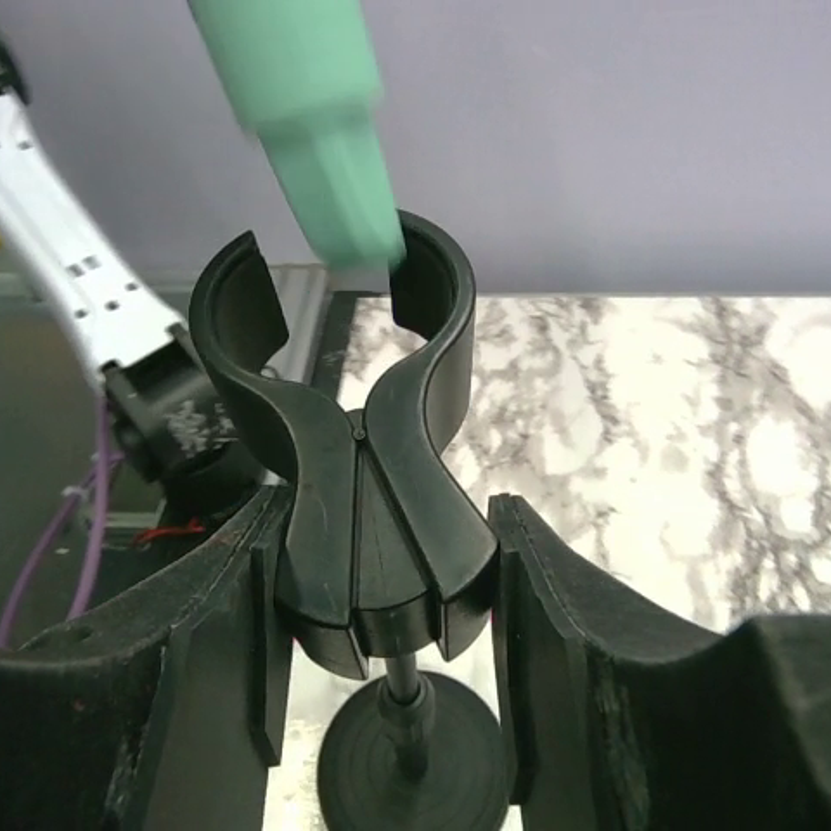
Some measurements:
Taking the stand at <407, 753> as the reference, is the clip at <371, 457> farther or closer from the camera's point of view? Closer
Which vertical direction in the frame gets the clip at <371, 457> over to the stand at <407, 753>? Down
